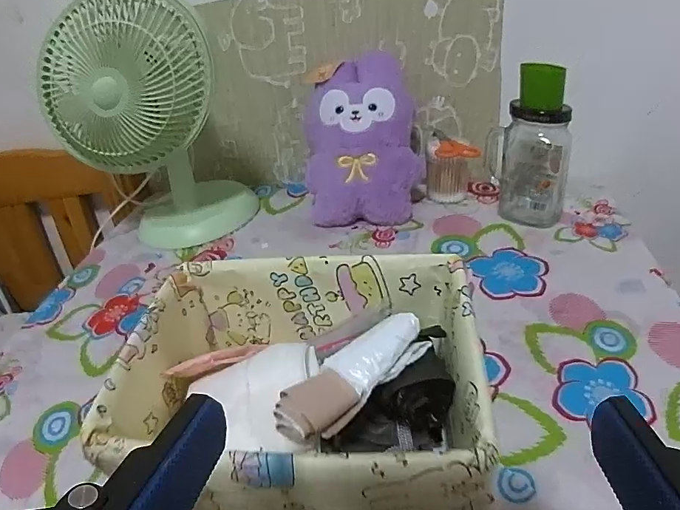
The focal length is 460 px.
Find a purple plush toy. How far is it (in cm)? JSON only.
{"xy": [364, 166], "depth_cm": 50.2}
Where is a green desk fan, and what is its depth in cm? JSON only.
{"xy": [125, 70], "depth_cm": 34.9}
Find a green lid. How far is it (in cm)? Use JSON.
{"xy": [544, 80], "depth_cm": 43.8}
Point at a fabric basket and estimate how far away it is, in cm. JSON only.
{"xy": [327, 500], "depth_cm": 17.5}
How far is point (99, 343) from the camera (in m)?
0.361
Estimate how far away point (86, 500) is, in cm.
6.2
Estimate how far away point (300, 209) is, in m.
0.573
